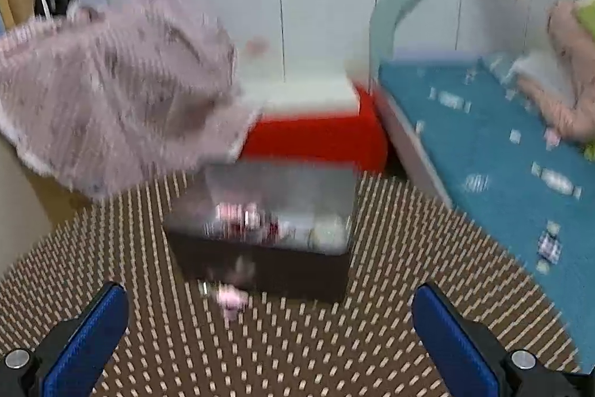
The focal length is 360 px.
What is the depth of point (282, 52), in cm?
145.2
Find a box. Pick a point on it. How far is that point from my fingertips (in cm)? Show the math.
Where the fingertips would meet: at (272, 283), depth ≈ 12.9 cm
Box: at (255, 225), depth ≈ 33.8 cm
Forward = object depth - fingertip depth = 33.8 - 12.9 = 20.9 cm
Right of the fingertips ≈ -1.4 cm
Down from the fingertips ≈ 0.1 cm
Total distance = sqrt(forward^2 + right^2 + down^2) = sqrt(20.9^2 + (-1.4)^2 + 0.1^2) = 20.9 cm
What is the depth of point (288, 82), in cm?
145.7
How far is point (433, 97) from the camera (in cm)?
116.3
